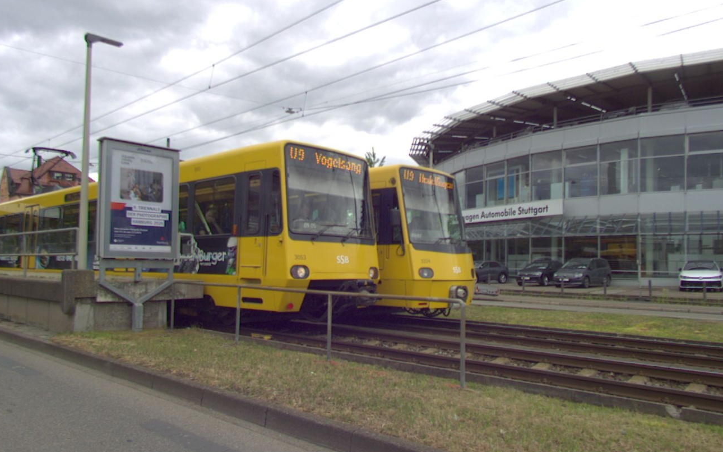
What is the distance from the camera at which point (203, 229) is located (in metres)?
11.6

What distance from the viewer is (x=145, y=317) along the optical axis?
9.97 meters

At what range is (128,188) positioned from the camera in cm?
954

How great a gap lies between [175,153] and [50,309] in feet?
11.4

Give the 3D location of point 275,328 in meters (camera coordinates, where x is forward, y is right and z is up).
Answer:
(12.41, -1.94, -2.23)

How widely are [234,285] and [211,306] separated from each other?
2.67m

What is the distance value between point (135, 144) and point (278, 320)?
482cm

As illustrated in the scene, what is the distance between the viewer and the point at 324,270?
33.4ft

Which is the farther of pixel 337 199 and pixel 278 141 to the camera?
pixel 337 199

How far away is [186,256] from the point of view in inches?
412

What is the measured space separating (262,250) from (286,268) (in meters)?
0.56

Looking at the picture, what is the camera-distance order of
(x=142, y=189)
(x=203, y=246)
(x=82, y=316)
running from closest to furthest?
(x=82, y=316) < (x=142, y=189) < (x=203, y=246)

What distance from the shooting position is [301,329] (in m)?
11.9

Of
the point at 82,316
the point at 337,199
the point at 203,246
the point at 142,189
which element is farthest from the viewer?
the point at 337,199

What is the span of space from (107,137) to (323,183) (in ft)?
13.0

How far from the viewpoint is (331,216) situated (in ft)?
39.8

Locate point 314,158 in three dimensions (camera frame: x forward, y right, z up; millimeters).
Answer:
(10711, -905, 1249)

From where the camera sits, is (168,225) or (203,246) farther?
(203,246)

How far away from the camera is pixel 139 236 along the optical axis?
9700mm

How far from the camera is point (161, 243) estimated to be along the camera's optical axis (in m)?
9.98

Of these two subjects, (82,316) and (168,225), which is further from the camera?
(168,225)

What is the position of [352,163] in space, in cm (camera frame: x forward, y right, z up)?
(1149, -19, 124)

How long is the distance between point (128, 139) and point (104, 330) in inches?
125
